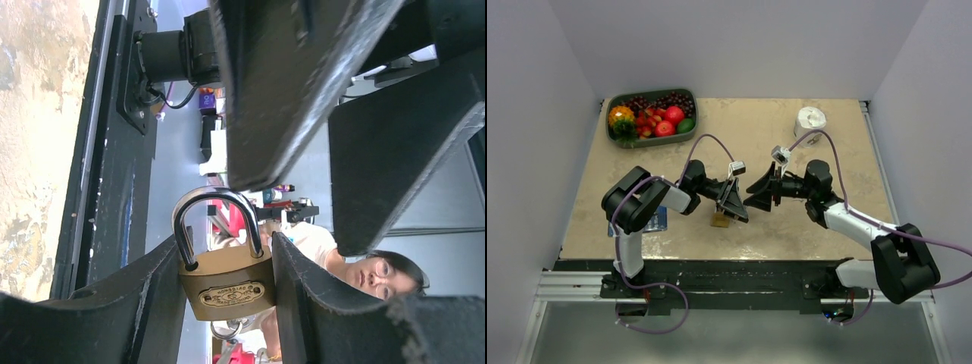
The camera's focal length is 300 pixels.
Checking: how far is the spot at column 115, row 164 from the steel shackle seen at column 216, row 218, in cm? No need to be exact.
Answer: 53 centimetres.
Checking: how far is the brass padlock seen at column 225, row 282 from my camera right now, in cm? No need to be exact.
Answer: 12 centimetres.
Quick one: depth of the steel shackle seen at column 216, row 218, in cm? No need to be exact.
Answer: 84 centimetres.
